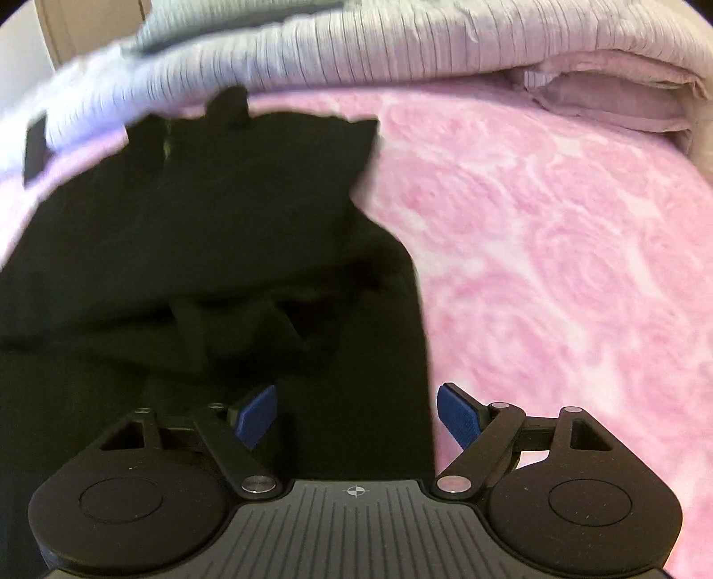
closer one? the spot at x=142, y=544 / the spot at x=487, y=294
Format: JSON
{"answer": "spot at x=142, y=544"}
I'd like the distance from the camera to the pink bed cover located at x=558, y=249. (Unit: millimetres) A rough figure will do. Format: JSON
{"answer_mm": 219}
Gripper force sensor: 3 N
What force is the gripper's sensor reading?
3 N
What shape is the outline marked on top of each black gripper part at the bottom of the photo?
An oval
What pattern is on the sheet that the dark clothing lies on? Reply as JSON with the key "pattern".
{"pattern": "floral"}
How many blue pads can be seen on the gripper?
There are two blue pads on the gripper.
